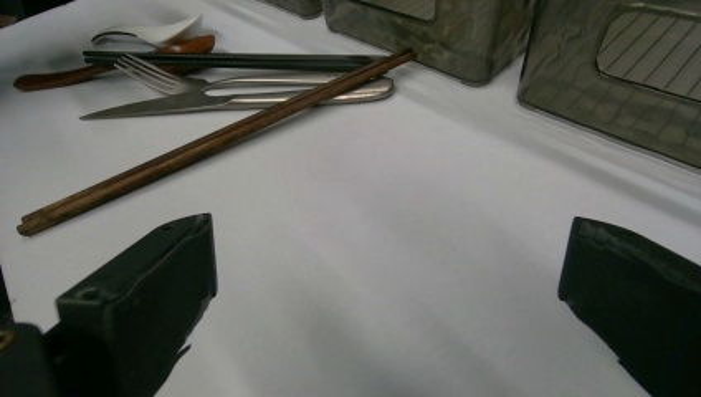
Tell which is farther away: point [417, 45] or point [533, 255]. Point [417, 45]
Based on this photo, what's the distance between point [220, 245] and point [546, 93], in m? 0.185 m
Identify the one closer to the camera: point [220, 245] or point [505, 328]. Point [505, 328]
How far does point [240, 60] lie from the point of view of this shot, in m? 0.268 m
